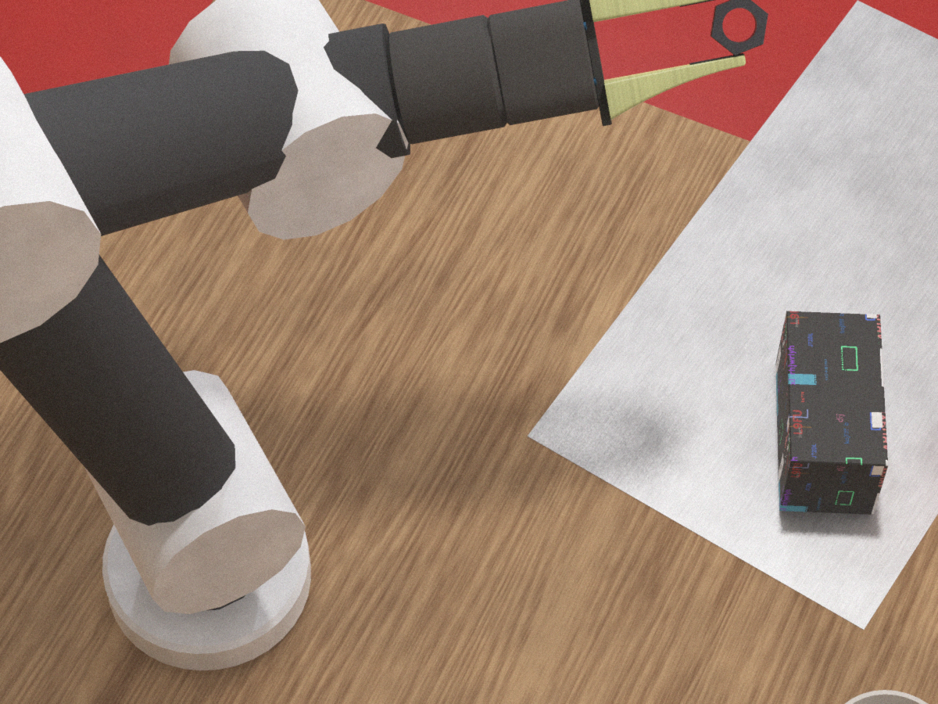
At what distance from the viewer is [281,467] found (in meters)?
1.718

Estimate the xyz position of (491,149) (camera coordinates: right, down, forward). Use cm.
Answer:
(1.8, -16.0, 187.1)

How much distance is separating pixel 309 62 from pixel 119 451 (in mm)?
259

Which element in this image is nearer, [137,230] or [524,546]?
[524,546]

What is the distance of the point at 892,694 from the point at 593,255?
444 mm

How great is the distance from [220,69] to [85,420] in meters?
0.218

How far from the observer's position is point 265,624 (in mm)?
1613

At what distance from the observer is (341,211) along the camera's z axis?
1.481 metres

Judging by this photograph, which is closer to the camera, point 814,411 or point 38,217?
point 38,217

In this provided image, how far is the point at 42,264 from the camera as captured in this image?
1187 millimetres

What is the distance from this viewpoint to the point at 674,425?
1736 millimetres

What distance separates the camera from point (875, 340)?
168.9 cm

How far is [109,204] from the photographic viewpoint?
125.7 centimetres

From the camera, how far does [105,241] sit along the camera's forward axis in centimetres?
182.4

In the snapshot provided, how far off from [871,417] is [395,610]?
35.9cm

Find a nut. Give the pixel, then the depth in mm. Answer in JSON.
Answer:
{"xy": [750, 41], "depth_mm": 1441}

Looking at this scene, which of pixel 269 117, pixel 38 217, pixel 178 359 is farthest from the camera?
pixel 178 359

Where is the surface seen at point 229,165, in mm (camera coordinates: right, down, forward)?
(-137, -107, 1353)
